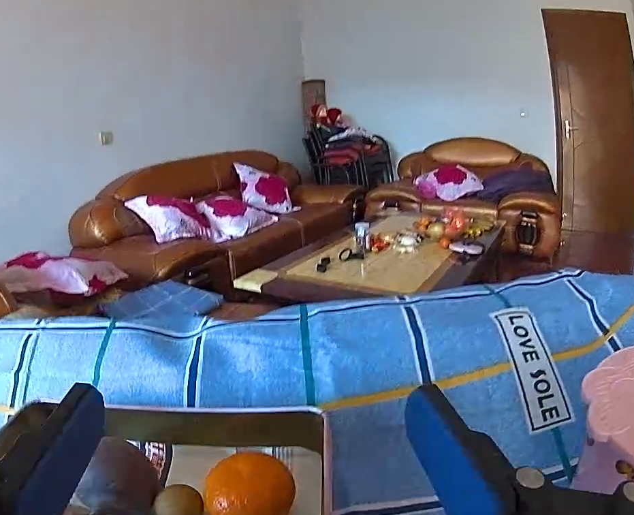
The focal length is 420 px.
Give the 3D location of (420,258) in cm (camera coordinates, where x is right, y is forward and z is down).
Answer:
(41.2, 162.7, 0.2)

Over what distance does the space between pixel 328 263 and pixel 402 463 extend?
1413 mm

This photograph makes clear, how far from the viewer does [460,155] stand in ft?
11.44

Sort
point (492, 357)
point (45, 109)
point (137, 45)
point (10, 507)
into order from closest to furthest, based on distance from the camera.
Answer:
point (10, 507) → point (492, 357) → point (45, 109) → point (137, 45)

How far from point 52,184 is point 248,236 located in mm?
1262

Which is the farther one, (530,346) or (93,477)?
(530,346)

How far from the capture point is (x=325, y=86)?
4.29 metres

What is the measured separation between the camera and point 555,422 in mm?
225

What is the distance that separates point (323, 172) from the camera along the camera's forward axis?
155.07 inches

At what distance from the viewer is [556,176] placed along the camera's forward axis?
11.465 feet

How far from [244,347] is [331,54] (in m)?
4.49

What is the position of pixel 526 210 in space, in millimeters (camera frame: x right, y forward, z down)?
(1523, 2741, -339)

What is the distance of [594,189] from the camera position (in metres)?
3.36

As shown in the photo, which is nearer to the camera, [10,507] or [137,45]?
[10,507]

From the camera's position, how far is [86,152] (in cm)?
232.1

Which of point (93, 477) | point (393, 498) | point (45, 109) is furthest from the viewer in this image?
point (45, 109)

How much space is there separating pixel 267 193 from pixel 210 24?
165.2cm

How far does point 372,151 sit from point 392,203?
808 millimetres

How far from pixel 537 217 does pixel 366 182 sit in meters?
1.61

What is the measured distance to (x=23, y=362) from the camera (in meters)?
0.28

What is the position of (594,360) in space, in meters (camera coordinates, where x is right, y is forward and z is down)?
(0.208, 0.252, 0.071)

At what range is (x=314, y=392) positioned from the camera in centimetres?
26.5

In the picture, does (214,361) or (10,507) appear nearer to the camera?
(10,507)
